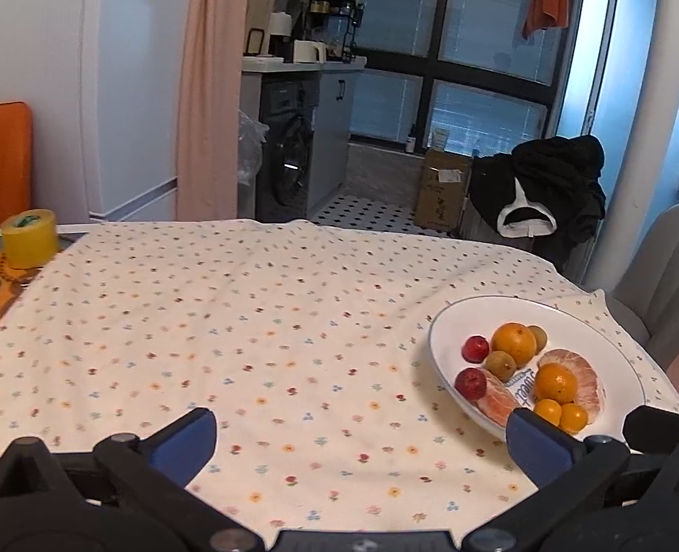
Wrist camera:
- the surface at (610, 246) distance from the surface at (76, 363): 56 in
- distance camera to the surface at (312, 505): 10 in
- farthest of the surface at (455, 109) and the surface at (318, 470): the surface at (455, 109)
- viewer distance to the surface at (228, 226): 24 in
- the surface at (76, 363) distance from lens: 13 in
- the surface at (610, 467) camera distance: 3 in
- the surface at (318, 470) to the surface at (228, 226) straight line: 16 in
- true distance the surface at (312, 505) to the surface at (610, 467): 9 in
